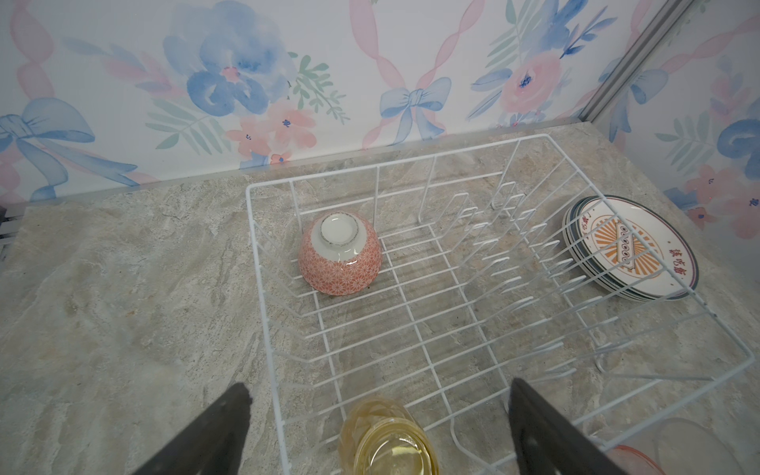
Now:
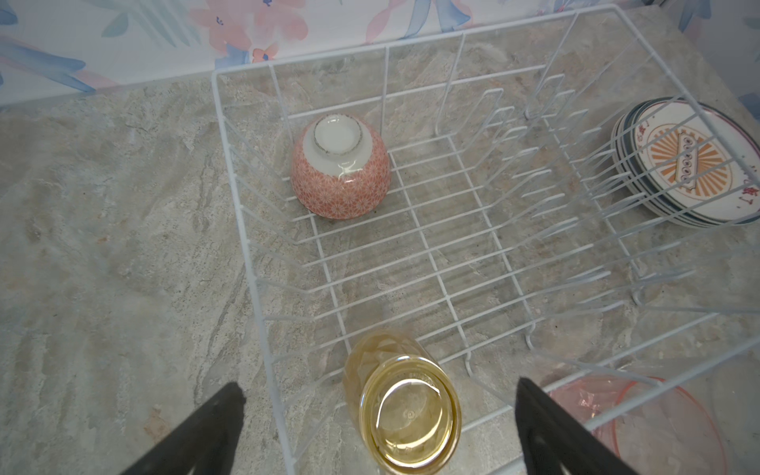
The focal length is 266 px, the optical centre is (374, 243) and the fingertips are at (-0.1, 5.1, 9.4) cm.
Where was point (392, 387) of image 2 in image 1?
[381, 448]
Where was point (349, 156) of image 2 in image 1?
[348, 246]
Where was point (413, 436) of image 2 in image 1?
out of view
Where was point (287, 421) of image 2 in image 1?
out of view
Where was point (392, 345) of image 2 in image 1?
[382, 410]
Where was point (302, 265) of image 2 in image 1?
[305, 336]
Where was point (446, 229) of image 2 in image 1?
[429, 303]
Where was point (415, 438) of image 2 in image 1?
out of view
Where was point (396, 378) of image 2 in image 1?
[384, 439]
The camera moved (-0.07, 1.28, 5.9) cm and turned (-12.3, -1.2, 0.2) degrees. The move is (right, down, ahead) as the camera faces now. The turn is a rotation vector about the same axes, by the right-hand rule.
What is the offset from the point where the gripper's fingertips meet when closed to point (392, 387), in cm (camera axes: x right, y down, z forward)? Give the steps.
Same point in image 1: (381, 448)
Lens distortion: small, but non-square pixels can throw off triangulation
Depth ≈ 16.2 cm
Right of the camera ≈ 1.1 cm
Down from the camera ≈ 8.2 cm
From the fingertips = (right, down, depth) - fingertips = (1.1, 8.2, 16.2) - (-0.1, 5.1, 9.4) = (1.2, 3.1, 6.8) cm
Between the fingers? no
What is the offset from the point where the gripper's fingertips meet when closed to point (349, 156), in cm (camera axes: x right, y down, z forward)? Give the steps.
Same point in image 1: (348, 246)
Lens distortion: small, but non-square pixels can throw off triangulation
Depth ≈ 25.5 cm
Right of the camera ≈ -2.4 cm
Down from the camera ≈ -7.8 cm
From the fingertips = (right, down, depth) - fingertips = (-2.4, -7.8, 25.5) - (-0.1, 5.1, 9.4) = (-2.3, -12.9, 16.1) cm
Between the fingers? no
